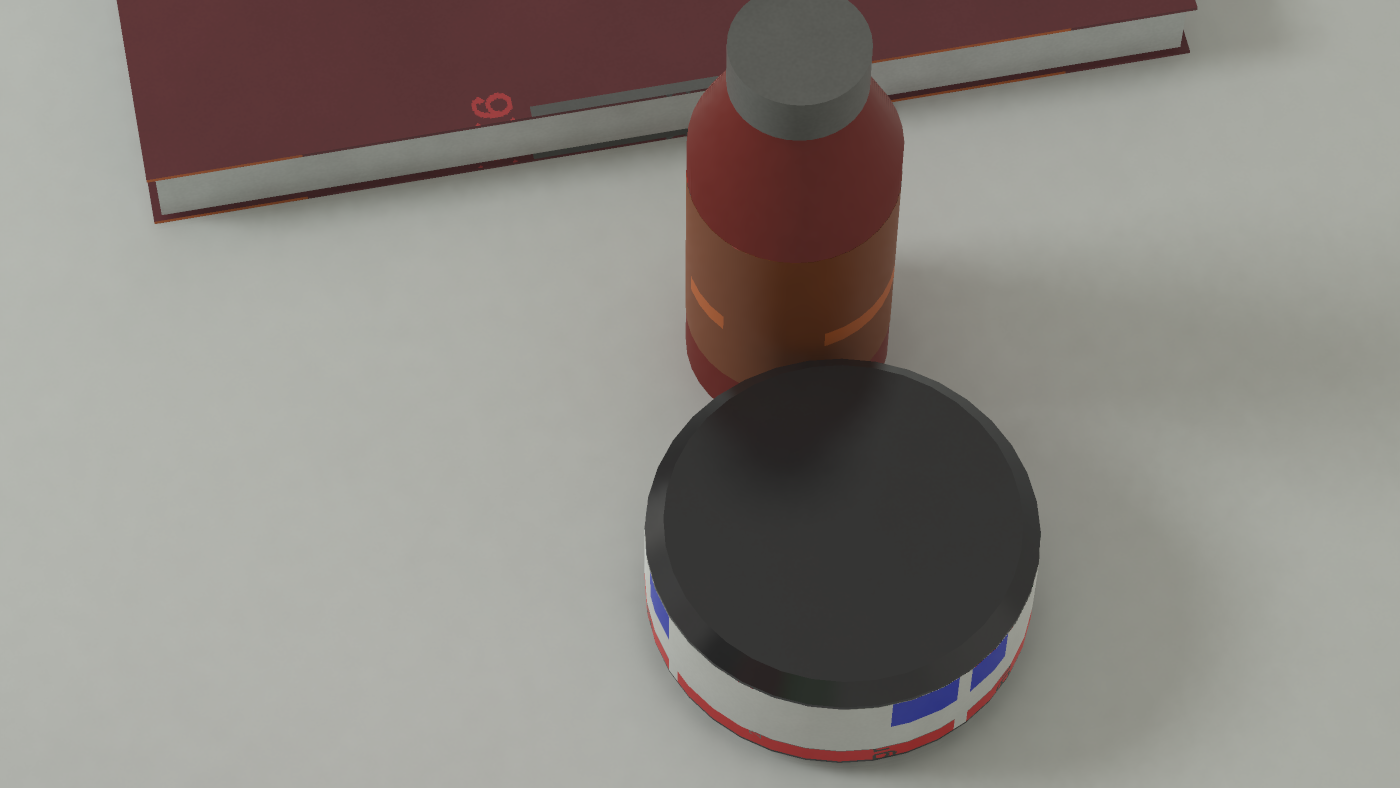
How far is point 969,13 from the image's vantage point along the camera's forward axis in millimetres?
1038

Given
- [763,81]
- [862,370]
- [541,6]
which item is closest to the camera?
[763,81]

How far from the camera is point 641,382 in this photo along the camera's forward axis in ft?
3.310

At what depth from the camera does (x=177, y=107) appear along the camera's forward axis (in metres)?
1.023

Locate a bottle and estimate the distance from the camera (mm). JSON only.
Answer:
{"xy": [791, 197], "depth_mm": 927}

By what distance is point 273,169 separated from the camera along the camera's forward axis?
1023mm

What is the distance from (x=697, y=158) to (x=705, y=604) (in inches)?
3.71

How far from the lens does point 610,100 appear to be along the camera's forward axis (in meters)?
1.025

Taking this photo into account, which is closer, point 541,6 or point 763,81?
point 763,81

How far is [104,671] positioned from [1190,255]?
266 mm

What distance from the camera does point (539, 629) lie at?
0.977m

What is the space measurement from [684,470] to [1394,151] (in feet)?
0.655

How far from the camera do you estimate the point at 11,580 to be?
983 millimetres

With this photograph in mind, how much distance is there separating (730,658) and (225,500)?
12.9 centimetres

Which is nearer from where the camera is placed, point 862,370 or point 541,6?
point 862,370

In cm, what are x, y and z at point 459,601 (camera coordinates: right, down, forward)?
(-5.3, 4.6, 98.1)

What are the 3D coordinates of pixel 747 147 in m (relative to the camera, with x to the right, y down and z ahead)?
(0.010, -0.051, 0.924)

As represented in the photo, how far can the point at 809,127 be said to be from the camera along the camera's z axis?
0.913 metres
